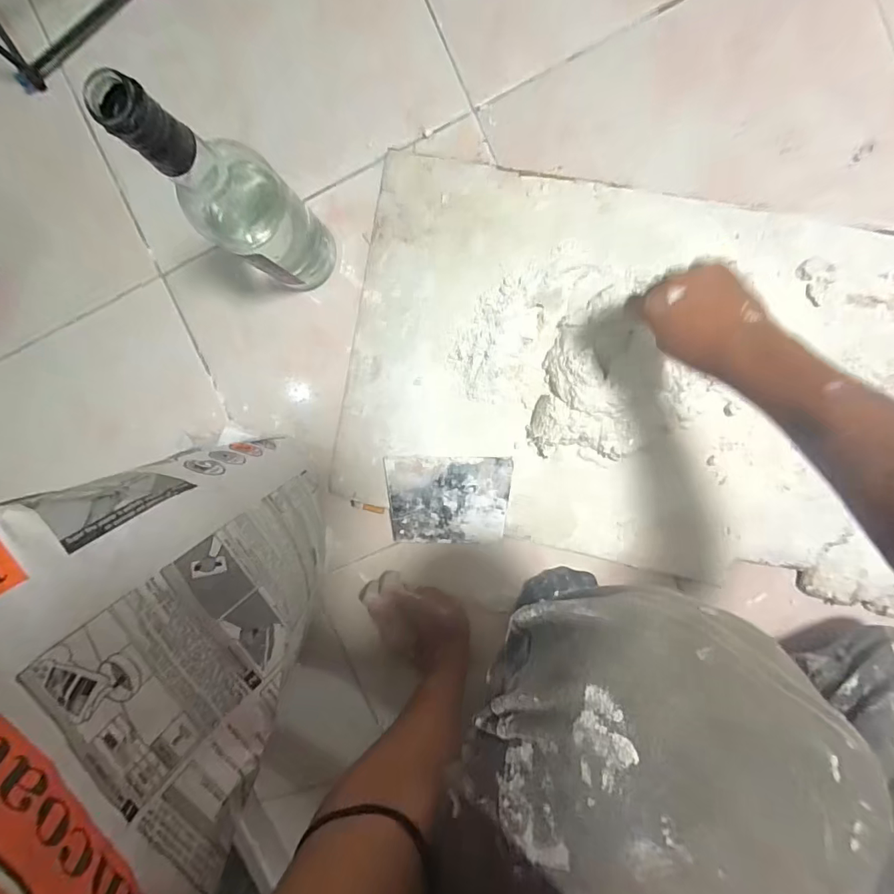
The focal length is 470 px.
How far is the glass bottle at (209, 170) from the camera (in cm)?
39.1
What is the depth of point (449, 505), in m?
0.535
